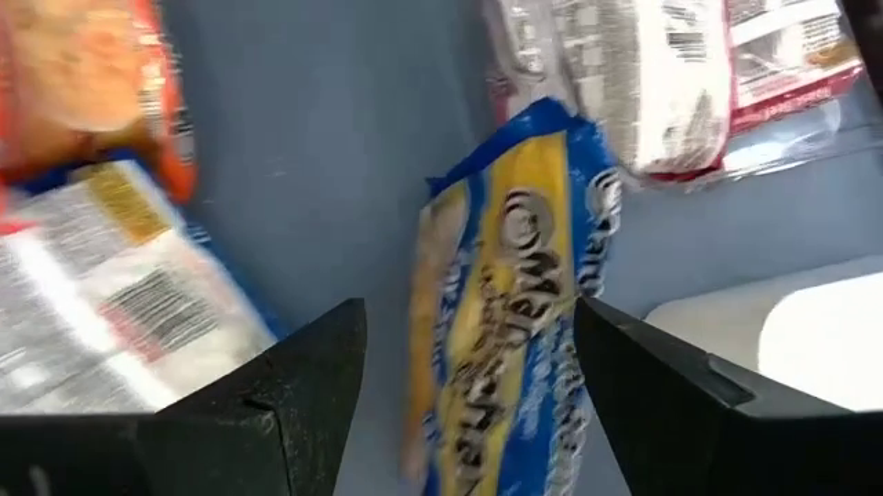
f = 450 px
- Forward distance along the gripper's pointing direction, fingertips to the yellow-and-blue packet at pixel (511, 331)?
- 1.6 cm.
- sideways offset the yellow-and-blue packet at pixel (511, 331) vs gripper
- 1.0 cm right.
